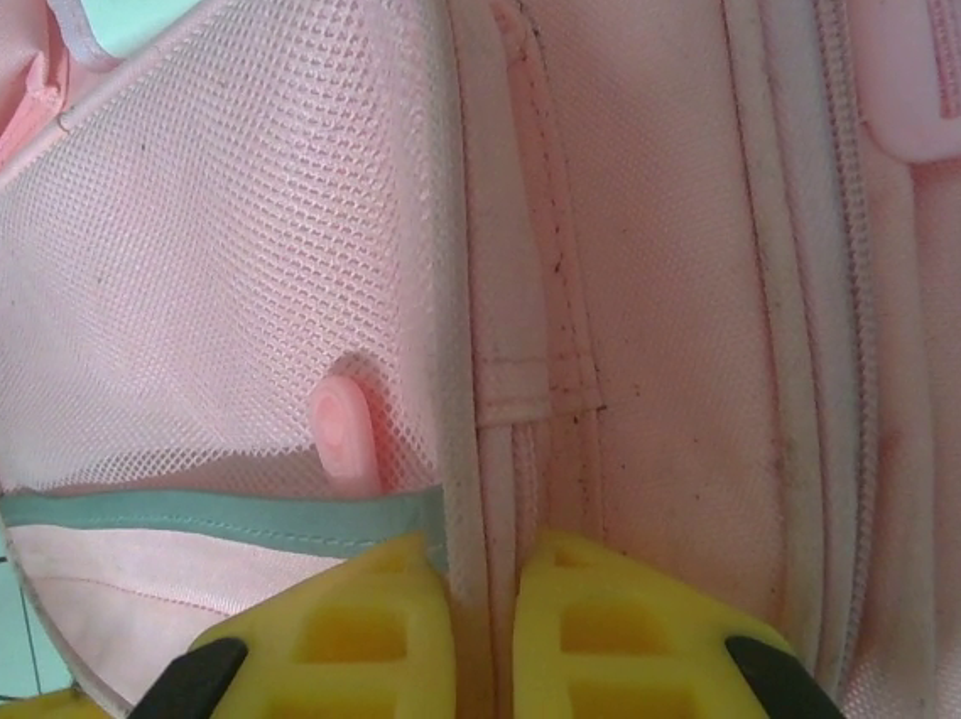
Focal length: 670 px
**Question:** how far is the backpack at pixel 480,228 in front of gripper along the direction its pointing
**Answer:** 0.6 in

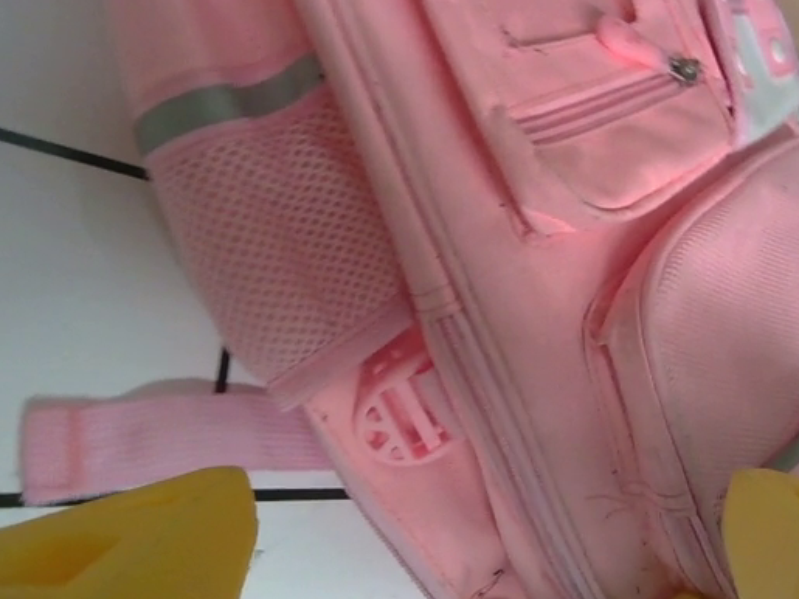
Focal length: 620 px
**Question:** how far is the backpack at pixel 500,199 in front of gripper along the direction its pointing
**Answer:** 3.3 in

